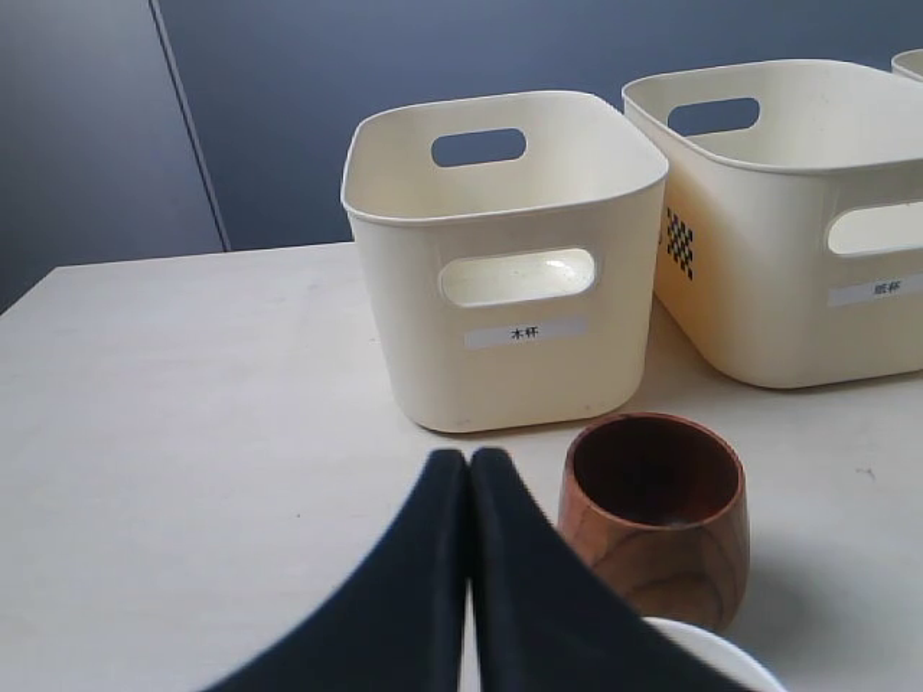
Quick sanity check: is the wooden cup closer than 16 in to the end effector tips? Return a boolean.
true
